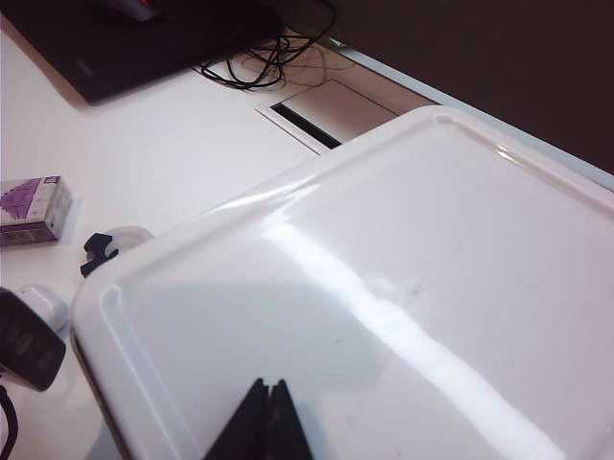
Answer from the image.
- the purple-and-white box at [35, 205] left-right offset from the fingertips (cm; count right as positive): -21
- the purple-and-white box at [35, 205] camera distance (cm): 34
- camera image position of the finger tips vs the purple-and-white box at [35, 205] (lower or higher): lower
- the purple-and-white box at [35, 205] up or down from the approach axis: down
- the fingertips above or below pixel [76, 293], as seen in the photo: below
